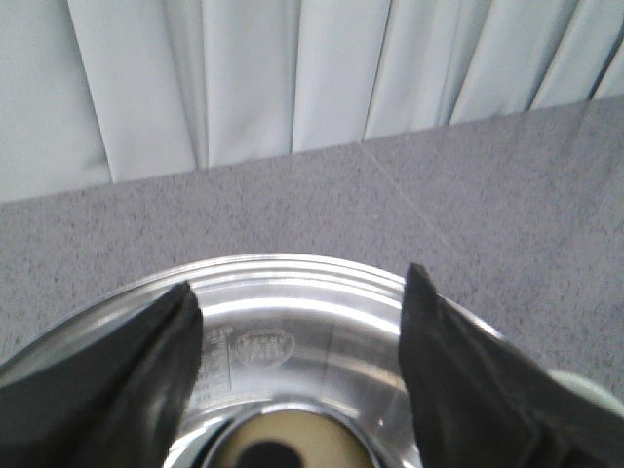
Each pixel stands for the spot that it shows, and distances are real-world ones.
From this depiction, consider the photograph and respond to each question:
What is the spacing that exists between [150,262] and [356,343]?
0.237m

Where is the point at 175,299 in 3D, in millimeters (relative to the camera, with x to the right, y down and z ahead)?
(-29, 19, 102)

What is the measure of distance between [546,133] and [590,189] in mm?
118

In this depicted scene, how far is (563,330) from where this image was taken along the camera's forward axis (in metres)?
0.381

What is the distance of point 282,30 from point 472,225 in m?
0.261

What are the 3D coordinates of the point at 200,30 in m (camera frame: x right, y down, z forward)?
(-0.097, -0.156, 0.414)

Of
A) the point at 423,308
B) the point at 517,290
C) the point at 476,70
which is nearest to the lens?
the point at 423,308

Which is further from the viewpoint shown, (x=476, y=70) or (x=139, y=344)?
(x=476, y=70)

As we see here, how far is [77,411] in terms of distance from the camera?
64mm

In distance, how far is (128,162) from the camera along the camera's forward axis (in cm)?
45.9

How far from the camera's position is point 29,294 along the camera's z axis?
0.363 metres

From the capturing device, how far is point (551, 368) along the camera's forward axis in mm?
353

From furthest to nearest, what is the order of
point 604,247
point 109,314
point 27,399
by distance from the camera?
point 604,247 > point 109,314 > point 27,399

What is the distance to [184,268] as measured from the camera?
0.709 feet

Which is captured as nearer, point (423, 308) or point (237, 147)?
point (423, 308)

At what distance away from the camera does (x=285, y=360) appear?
0.754 feet

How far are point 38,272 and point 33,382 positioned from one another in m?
0.356

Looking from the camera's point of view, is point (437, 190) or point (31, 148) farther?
point (437, 190)

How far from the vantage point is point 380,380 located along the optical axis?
0.220 meters

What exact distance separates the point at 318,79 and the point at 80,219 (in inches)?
10.34

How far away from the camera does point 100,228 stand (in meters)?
0.421

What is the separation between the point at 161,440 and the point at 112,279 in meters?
0.321

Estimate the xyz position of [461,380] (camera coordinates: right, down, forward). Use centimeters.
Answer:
(2.6, 3.0, 8.5)
